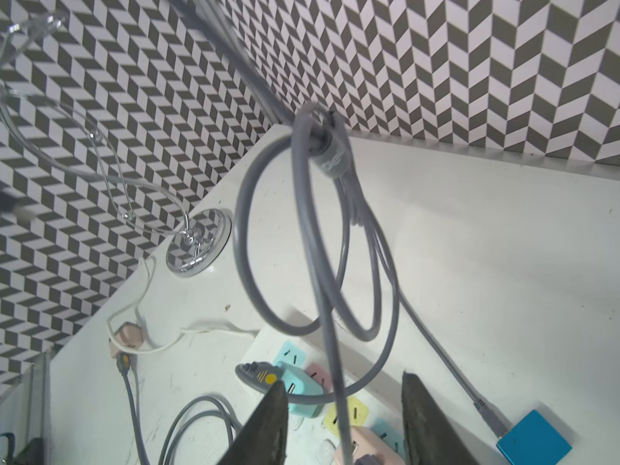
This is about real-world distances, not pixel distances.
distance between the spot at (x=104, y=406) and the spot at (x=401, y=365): 18in
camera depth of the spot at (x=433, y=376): 10in
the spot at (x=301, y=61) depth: 20in
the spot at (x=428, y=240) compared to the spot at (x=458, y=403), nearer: The spot at (x=458, y=403)
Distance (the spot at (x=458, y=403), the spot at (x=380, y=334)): 4in
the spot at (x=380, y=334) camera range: 11in
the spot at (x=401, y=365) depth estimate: 10in
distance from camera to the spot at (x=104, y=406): 16in
